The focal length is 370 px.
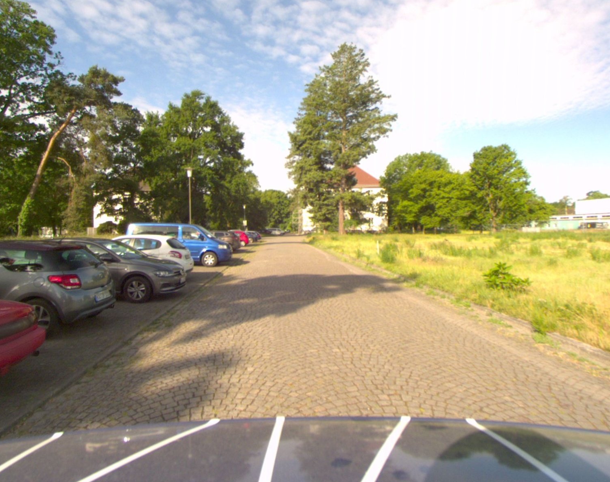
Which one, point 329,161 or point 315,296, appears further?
point 329,161

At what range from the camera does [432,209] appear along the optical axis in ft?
226

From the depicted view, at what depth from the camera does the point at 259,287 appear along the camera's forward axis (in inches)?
421

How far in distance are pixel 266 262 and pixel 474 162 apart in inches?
1624

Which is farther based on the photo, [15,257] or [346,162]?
[346,162]

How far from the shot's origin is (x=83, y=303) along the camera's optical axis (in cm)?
554

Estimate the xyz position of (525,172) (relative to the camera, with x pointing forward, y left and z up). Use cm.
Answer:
(4576, -2597, 824)

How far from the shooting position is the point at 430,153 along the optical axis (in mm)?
81084

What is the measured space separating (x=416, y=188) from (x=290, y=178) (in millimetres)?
20623

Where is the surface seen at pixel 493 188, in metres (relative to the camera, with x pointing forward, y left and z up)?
(48.20, -23.44, 6.71)

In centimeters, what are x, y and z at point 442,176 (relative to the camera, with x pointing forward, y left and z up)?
(6252, -2240, 1075)

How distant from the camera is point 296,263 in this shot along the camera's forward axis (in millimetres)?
17884

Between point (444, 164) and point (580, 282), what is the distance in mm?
72586

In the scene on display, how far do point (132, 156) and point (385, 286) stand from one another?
55.5 m

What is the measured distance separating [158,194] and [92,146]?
16.2 meters

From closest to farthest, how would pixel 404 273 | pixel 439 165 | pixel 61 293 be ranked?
1. pixel 61 293
2. pixel 404 273
3. pixel 439 165

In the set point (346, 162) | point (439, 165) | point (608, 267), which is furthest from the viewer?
point (439, 165)

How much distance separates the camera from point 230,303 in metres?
8.47

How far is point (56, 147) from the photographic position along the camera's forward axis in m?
38.0

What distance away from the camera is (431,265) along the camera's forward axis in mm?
13673

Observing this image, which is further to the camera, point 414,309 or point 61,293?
point 414,309

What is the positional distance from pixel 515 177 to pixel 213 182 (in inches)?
1703

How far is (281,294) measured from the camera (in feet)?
31.2
